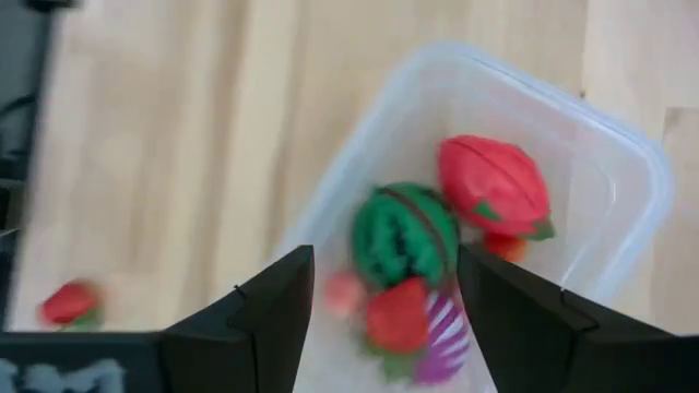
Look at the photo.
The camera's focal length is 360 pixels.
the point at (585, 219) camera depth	21 cm
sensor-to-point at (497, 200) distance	18 cm
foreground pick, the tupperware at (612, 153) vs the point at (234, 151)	the tupperware at (612, 153)
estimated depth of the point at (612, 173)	21 cm
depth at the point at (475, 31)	23 cm
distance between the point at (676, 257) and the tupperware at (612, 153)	7 cm
